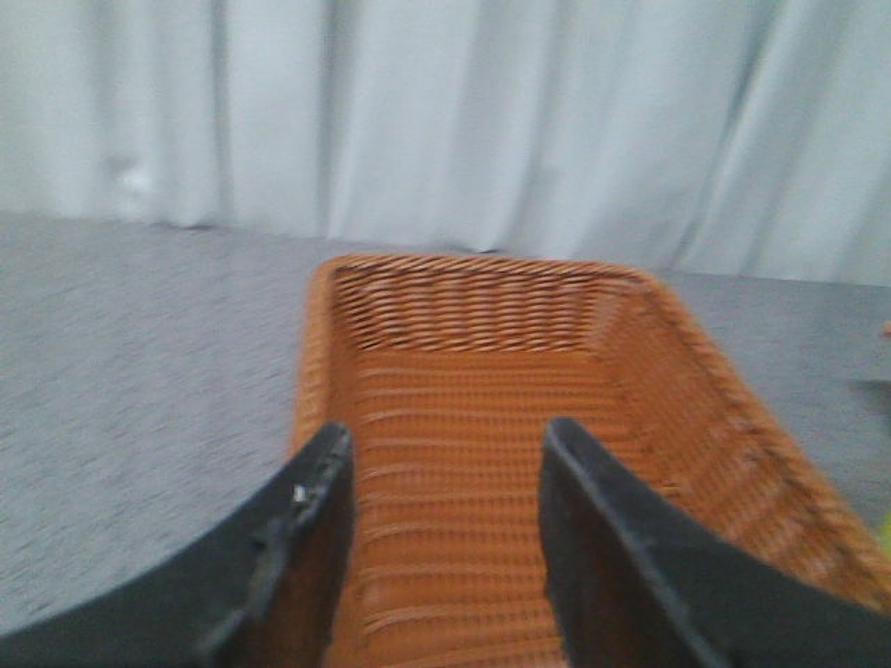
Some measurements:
how much left or right till im lined up with the brown woven wicker basket seen at x=487, y=459
Use centimetres. Positive means left.
-2.7
Ignoring left-right and up-down, how far ahead of the fingers along the tool axis is the brown woven wicker basket seen at x=487, y=459, in centimetres?
23.1
